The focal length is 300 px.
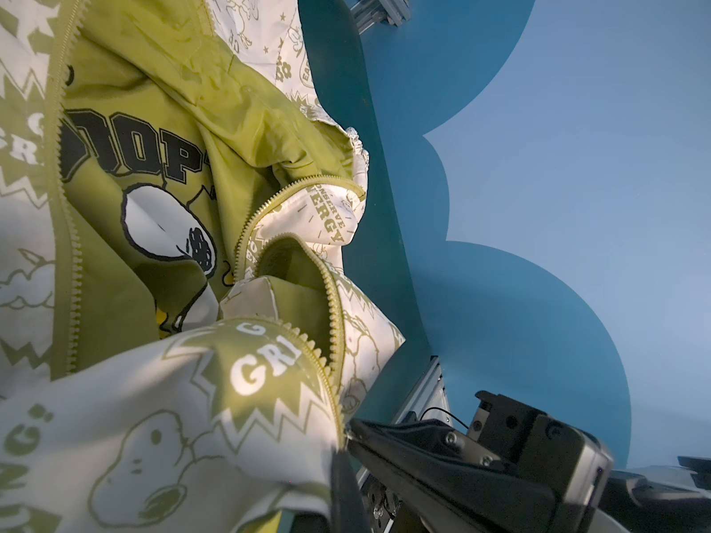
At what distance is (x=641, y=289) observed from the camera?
532 millimetres

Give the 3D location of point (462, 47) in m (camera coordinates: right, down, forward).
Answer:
(0.185, -0.361, 0.590)

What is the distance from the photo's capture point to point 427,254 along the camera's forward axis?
674 mm

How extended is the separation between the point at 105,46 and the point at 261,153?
129 millimetres

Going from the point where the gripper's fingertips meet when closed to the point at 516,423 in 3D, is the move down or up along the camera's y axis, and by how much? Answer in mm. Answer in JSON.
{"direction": "down", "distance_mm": 23}

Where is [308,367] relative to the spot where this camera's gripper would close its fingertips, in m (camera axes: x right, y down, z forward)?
(-0.006, -0.028, 0.005)

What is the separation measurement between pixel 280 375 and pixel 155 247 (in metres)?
0.142

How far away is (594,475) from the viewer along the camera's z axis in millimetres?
131

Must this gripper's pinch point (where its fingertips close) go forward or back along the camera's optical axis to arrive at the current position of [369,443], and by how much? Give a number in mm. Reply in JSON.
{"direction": "forward", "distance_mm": 29}

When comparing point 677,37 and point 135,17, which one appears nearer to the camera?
point 135,17

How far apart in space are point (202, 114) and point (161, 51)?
46mm

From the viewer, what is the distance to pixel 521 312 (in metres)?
0.615

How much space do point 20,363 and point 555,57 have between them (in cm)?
71.0

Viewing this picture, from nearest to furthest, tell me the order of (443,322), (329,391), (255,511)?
(255,511) < (329,391) < (443,322)

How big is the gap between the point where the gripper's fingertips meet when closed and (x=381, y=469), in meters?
0.037

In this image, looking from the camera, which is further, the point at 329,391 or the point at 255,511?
the point at 329,391

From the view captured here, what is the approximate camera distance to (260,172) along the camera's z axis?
0.992 feet

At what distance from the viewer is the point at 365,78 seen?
64.1 centimetres

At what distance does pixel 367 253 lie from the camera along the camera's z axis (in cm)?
51.6

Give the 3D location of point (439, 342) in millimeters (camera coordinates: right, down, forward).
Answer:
(189, 167, 698)

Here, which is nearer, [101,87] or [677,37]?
[101,87]

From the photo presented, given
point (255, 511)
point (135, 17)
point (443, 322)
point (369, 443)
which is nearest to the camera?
point (255, 511)

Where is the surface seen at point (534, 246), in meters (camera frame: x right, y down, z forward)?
(0.323, -0.030, 0.587)

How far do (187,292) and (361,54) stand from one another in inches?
24.16

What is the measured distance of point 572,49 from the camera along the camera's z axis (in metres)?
0.527

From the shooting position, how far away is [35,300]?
4.38 inches

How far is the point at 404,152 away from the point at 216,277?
1.705 ft
